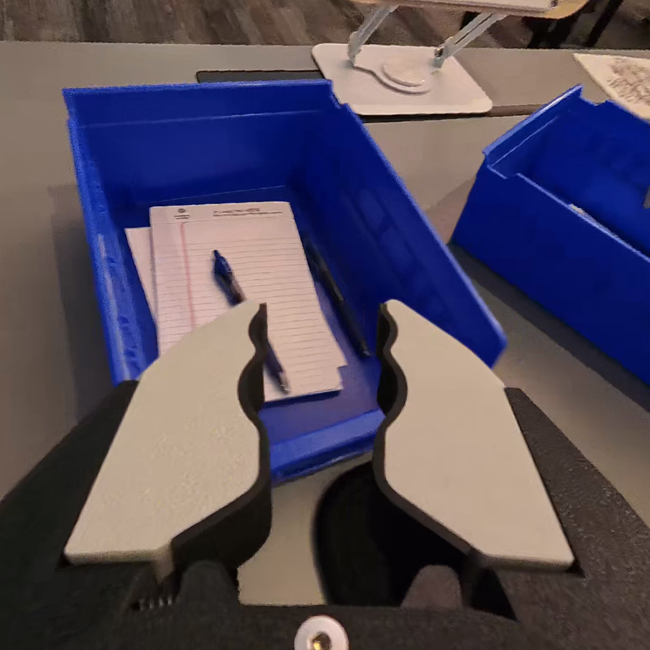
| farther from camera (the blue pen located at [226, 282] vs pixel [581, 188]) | pixel [581, 188] |
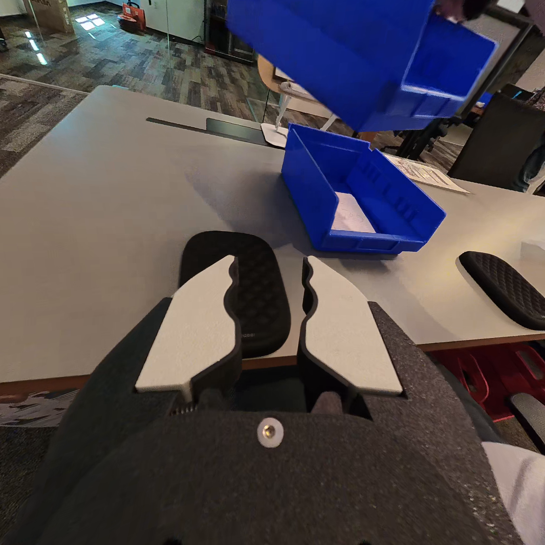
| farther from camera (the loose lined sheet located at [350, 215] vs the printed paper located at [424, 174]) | printed paper |
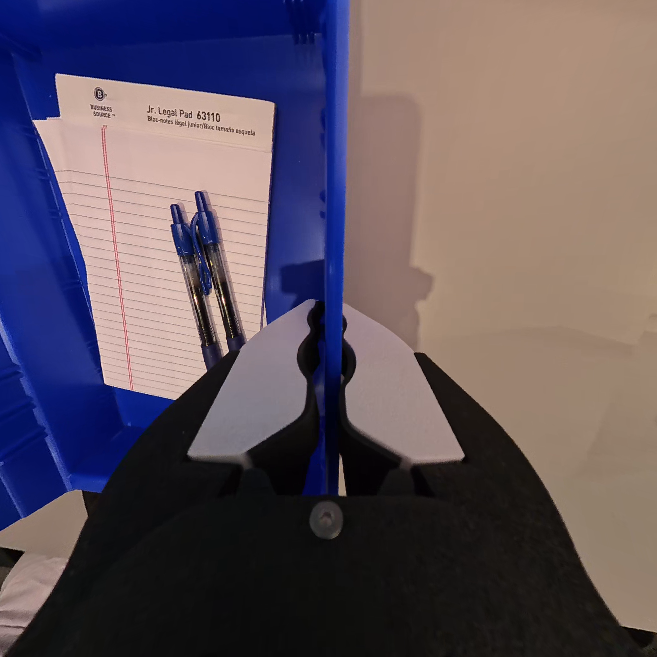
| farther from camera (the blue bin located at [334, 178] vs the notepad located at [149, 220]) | notepad |
